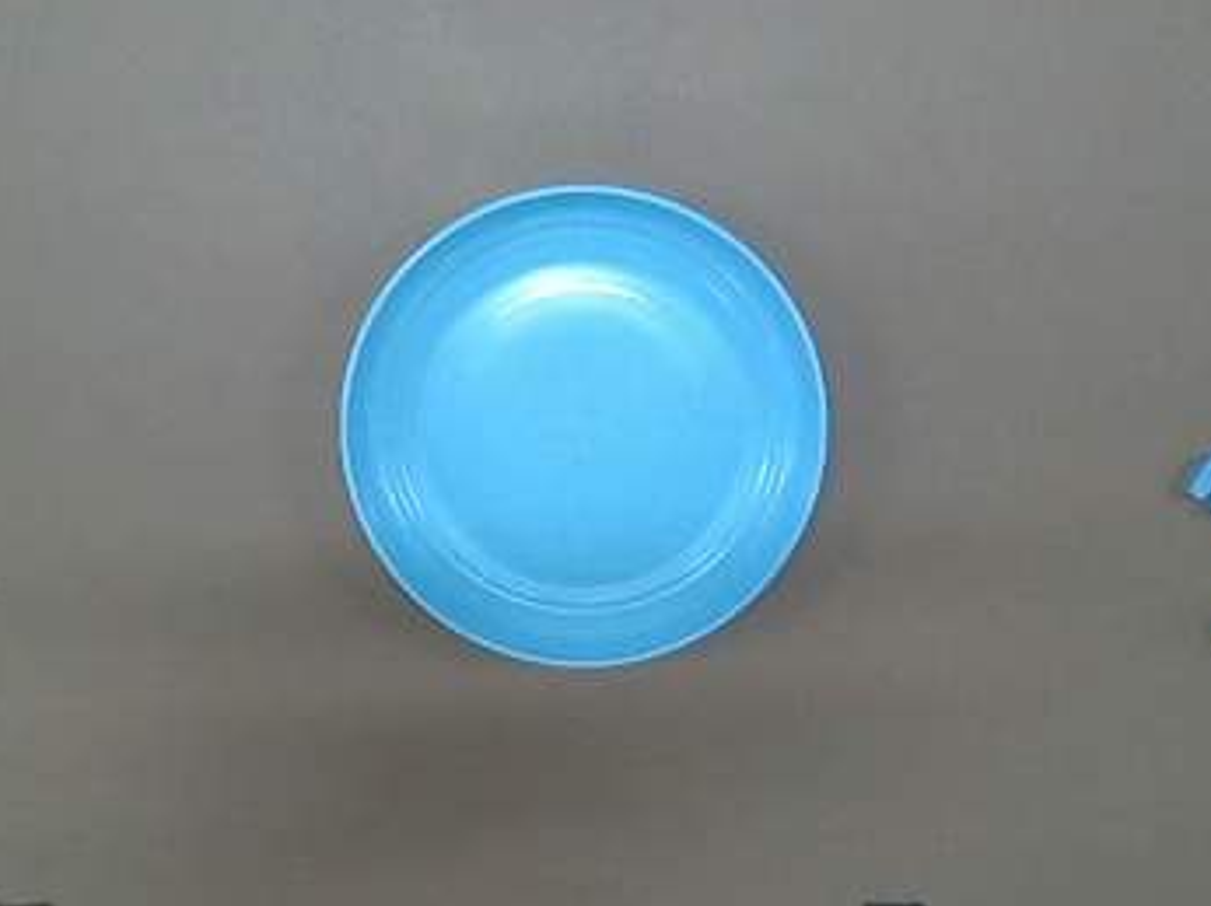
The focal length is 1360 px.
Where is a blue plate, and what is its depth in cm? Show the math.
Location: (582, 383)
Endpoints: (341, 426), (824, 426)
Size in the image = 824 - 341 = 483 px
Physical size ≈ 19.6 cm
Depth = focal length × physical size / size in the image = 1360 × 19.6 / 483 = 55.2 cm
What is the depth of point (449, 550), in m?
0.565
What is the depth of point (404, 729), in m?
0.588
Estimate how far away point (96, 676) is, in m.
0.585
